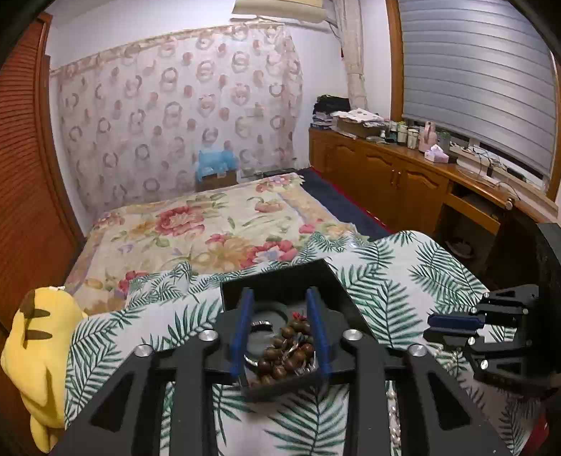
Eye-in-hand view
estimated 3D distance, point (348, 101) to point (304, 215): 5.0 feet.
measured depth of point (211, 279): 2.2 feet.
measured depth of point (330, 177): 6.7 feet.
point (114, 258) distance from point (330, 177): 6.1 feet.
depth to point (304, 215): 3.4 feet.
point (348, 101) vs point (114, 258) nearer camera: Point (114, 258).
